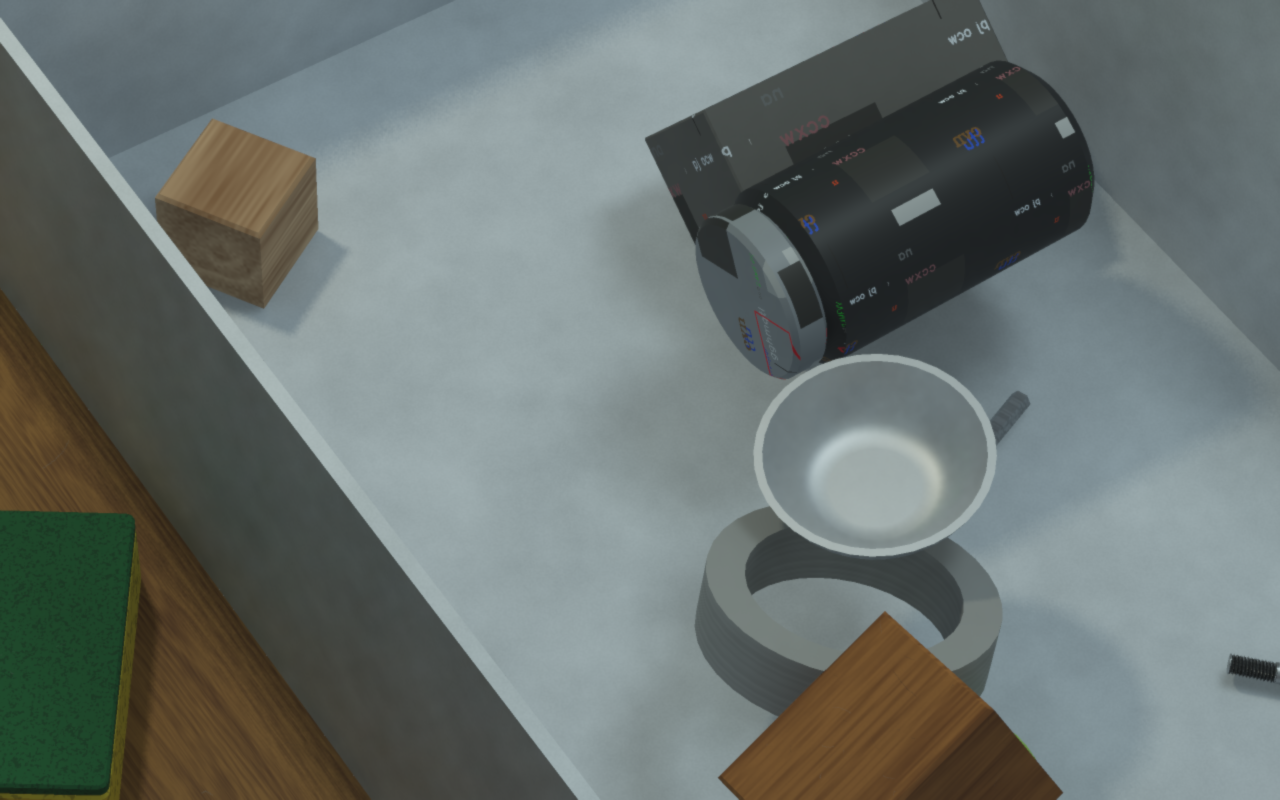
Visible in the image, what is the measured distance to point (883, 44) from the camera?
4.458 ft

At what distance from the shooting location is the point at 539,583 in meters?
1.31

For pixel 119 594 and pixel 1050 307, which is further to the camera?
pixel 1050 307

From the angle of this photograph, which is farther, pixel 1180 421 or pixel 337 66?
pixel 337 66

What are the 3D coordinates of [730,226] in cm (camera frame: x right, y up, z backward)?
(3.2, 6.2, -127.2)

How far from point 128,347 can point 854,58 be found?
0.30 meters

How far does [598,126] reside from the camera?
56.86 inches

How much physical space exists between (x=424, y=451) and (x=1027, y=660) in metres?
0.24

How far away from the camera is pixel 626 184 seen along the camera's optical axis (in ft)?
4.68

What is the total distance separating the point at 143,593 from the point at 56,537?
0.05m

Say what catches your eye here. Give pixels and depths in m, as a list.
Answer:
- bolt [1254, 668]: 1.289 m
- cube [240, 210]: 1.350 m

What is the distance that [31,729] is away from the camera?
122.0 cm

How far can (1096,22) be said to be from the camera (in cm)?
138.6

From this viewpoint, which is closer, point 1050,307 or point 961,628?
point 961,628

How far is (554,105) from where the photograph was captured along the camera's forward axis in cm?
145.0

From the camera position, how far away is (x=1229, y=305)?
139.5cm

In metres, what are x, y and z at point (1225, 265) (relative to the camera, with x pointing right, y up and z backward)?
(0.226, 0.052, -1.384)

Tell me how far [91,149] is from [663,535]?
0.26m
